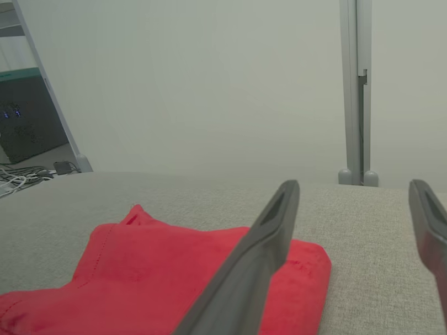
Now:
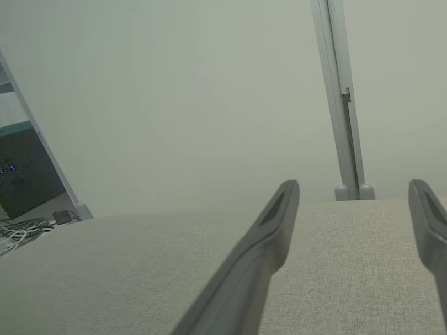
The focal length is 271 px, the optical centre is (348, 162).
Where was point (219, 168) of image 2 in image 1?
[224, 137]
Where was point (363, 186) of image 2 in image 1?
[368, 173]
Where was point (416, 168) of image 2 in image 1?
[424, 161]
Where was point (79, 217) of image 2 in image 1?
[79, 169]
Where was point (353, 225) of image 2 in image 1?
[357, 210]
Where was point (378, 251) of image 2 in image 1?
[381, 240]
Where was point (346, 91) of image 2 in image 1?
[364, 73]
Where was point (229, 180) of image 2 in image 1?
[233, 150]
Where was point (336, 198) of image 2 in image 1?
[339, 181]
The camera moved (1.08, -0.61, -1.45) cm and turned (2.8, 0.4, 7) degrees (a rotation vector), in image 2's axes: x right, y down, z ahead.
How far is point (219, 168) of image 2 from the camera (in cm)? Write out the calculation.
Match in image 1: (224, 137)
Lens distortion: small
Corrected for the turn = (224, 137) rotated by (-2.8, -0.4, -7) degrees = (221, 166)
Disparity in x = 221 - 219 = 2 px, too small to triangulate
Depth by eye ≈ 79.0 cm
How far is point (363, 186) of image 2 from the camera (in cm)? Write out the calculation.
Match in image 1: (368, 173)
Lens distortion: small
Corrected for the turn = (368, 173) rotated by (-2.8, -0.4, -7) degrees = (368, 184)
Disparity in x = 368 - 363 = 5 px, too small to triangulate
Depth by eye ≈ 73.9 cm
